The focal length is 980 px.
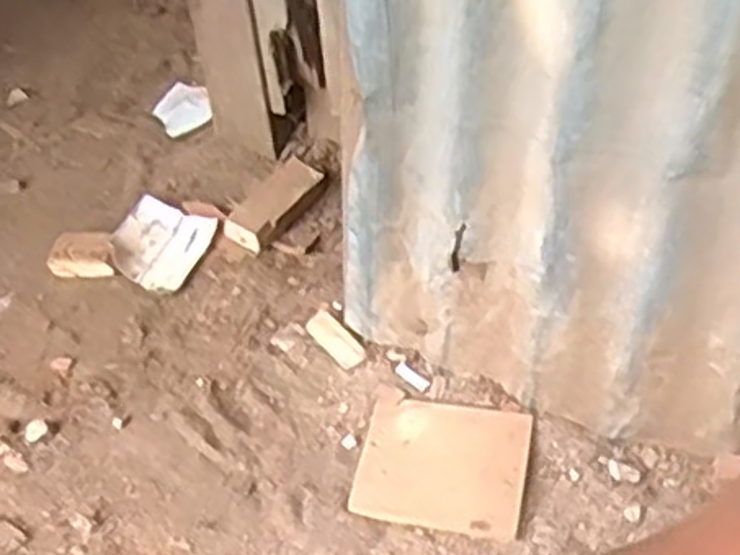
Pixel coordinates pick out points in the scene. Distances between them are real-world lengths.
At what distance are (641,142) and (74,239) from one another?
0.609 meters

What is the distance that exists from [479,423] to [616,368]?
129 millimetres

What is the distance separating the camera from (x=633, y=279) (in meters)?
0.740

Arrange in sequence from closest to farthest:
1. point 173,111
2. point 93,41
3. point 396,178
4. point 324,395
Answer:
1. point 396,178
2. point 324,395
3. point 173,111
4. point 93,41

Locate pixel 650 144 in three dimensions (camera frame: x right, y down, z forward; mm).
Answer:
(192, -91, 671)

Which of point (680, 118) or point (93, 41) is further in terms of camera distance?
point (93, 41)

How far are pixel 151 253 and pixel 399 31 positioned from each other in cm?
44.8

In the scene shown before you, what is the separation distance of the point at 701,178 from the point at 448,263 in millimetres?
218

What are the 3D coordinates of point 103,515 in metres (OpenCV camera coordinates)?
(-0.222, 0.198, 0.812)

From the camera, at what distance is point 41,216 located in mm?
1096

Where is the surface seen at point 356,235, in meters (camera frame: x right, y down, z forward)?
(-0.011, -0.036, 0.834)

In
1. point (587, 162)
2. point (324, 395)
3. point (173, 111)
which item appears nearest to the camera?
point (587, 162)

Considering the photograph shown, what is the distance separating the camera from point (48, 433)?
2.850ft

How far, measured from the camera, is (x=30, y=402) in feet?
2.951

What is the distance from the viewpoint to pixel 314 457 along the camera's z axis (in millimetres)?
854

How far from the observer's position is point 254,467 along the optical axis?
852 mm

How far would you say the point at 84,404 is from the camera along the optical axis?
0.893m

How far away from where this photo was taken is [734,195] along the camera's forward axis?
668 millimetres

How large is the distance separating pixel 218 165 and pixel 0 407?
0.369 m

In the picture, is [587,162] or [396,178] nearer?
[587,162]

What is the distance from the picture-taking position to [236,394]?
0.911 metres

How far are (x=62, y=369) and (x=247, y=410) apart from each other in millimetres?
185
